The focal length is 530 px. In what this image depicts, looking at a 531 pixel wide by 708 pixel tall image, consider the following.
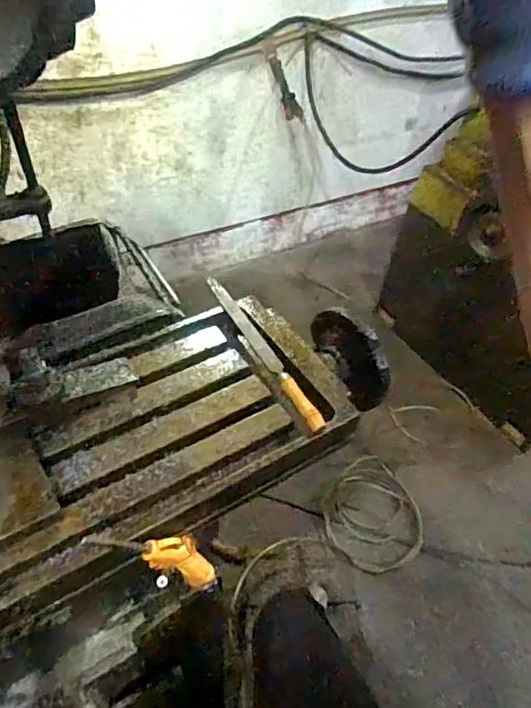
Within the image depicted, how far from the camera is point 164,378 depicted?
2.003 ft

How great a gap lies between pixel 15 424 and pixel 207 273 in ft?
5.111

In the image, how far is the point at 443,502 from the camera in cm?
151.0

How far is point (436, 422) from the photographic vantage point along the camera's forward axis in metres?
1.671

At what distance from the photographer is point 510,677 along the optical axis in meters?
1.223

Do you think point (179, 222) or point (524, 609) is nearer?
point (524, 609)

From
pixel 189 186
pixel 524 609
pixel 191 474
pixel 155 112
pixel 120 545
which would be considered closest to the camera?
pixel 120 545

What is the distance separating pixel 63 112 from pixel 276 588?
1299 mm

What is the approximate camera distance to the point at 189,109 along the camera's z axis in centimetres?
164.7

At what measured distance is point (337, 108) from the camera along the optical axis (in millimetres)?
1984

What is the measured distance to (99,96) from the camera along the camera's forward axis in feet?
4.729

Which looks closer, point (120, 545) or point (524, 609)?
point (120, 545)

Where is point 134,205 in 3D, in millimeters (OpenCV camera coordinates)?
(-431, -486, 1728)

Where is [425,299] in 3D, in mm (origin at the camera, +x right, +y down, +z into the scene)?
(570, -193, 1876)

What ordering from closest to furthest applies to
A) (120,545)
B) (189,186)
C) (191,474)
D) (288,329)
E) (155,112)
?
(120,545)
(191,474)
(288,329)
(155,112)
(189,186)

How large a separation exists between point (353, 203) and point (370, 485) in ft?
4.864

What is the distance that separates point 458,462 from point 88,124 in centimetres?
141.9

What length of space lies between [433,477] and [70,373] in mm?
1261

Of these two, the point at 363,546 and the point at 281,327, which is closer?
the point at 281,327

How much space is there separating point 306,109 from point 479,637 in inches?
66.01

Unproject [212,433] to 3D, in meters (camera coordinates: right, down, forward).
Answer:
(-0.058, 0.086, 0.571)

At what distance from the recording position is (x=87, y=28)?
1.311 m

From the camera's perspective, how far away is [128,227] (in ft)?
5.791
